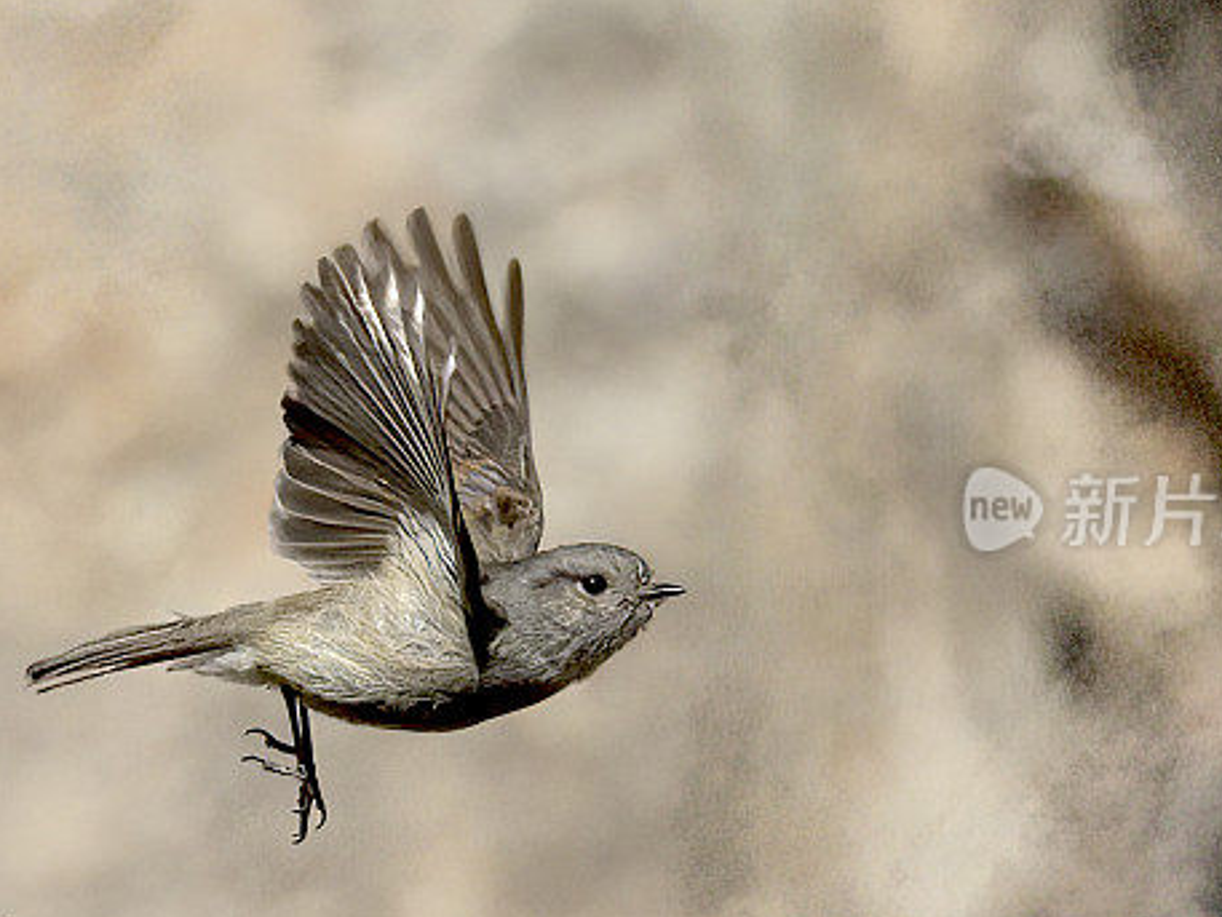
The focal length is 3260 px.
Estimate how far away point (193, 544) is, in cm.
81.0
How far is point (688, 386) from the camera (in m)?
0.818
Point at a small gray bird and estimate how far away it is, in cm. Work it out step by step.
Location: (402, 522)
Edge pixels: (300, 838), (466, 223)
Span in the image = √((466 - 300)² + (838 - 223)²) = 637 px
Actual span ≈ 12.0 cm
Distance from the camera = focal length × actual span / span in the image = 3260 × 12.0 / 637 = 61.4 cm
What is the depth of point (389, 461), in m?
0.592
